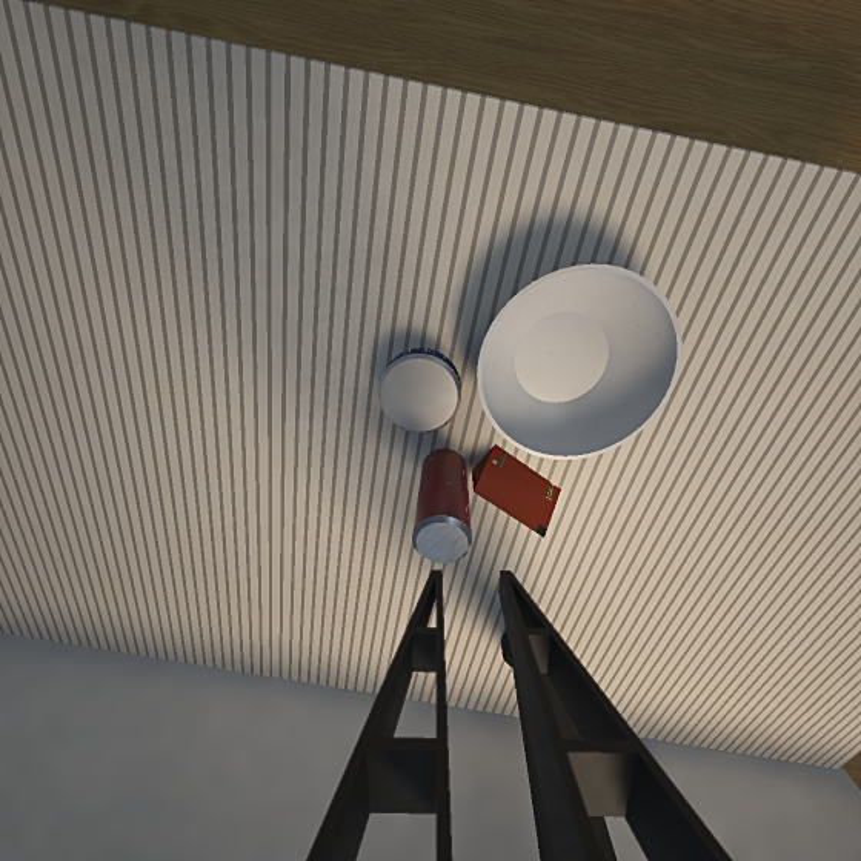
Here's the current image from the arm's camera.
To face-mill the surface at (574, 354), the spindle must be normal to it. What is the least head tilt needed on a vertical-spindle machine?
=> ~0 degrees
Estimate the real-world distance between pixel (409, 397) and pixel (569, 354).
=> ~0.168 metres
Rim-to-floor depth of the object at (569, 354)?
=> ~0.052 metres
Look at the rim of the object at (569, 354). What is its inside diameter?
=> ~0.169 metres
